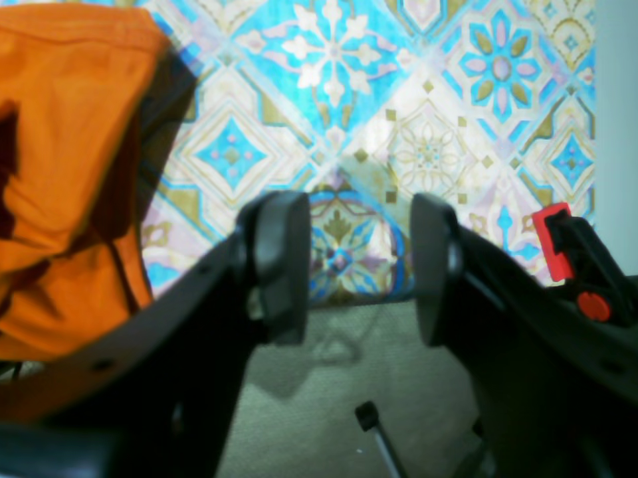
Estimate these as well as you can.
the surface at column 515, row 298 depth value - 2.7 in
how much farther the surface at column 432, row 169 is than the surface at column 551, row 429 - 7.2 in
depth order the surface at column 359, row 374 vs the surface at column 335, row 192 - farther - The surface at column 359, row 374
